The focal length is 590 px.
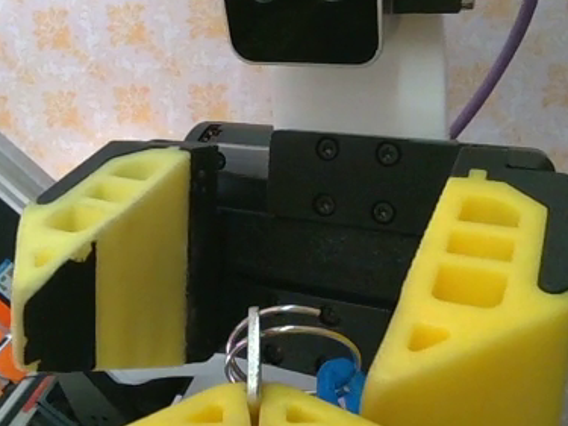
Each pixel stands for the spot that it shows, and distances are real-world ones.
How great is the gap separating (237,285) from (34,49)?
0.60 m

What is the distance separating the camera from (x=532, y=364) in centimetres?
8.8

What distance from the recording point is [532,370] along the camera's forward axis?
3.48 inches

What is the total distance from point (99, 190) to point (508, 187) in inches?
3.54

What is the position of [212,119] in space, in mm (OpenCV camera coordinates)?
(-82, -108, 673)

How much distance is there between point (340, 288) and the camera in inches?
6.52

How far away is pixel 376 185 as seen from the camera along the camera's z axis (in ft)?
0.51

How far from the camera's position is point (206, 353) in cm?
17.2

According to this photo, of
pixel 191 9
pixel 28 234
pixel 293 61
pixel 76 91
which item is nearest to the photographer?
pixel 28 234

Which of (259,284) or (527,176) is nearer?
(527,176)

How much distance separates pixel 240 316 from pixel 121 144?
0.06m

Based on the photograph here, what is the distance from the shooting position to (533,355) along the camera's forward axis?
88 millimetres

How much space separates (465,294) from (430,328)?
0.01m

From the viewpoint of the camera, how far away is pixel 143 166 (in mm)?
145

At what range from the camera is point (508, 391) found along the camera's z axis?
88mm

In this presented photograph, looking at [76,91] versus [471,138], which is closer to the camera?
[471,138]

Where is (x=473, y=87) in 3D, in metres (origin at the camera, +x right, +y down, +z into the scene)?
(0.194, -0.129, 0.611)

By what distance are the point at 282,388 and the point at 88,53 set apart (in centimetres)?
64.7

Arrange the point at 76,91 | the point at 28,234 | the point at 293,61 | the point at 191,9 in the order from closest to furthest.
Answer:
1. the point at 28,234
2. the point at 293,61
3. the point at 191,9
4. the point at 76,91

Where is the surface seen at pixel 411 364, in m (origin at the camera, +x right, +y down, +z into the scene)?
(0.017, 0.021, 0.083)

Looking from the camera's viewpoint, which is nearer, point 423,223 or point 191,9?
point 423,223

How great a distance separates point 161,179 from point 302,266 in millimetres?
51

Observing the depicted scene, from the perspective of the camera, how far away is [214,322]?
0.570ft
